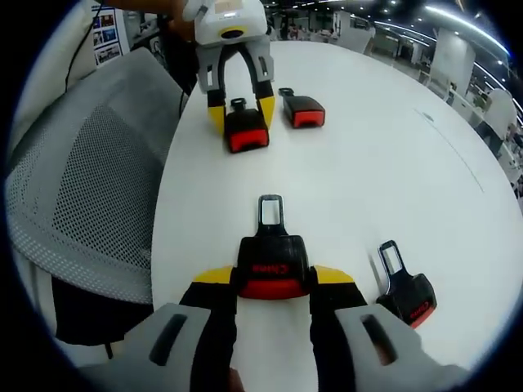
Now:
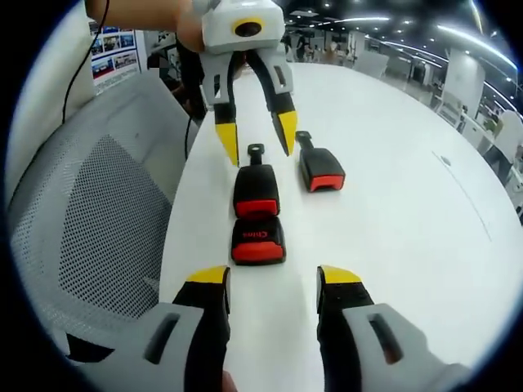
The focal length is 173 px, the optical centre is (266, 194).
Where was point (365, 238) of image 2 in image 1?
[351, 163]
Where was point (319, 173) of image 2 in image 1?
[301, 109]
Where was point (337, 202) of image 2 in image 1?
[318, 137]
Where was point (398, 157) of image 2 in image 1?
[379, 108]
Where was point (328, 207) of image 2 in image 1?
[313, 140]
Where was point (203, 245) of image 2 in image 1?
[196, 177]
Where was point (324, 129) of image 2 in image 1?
[306, 87]
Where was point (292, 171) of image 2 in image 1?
[277, 116]
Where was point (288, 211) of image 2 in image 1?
[275, 143]
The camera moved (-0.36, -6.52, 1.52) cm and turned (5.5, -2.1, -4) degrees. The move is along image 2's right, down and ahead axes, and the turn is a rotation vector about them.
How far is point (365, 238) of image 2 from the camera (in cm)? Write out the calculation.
Match in image 1: (351, 163)
Lens distortion: too large to triangulate
Estimated depth ≈ 17.9 cm
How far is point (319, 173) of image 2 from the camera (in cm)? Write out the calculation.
Match in image 1: (301, 109)
Lens distortion: too large to triangulate
Estimated depth ≈ 21.2 cm
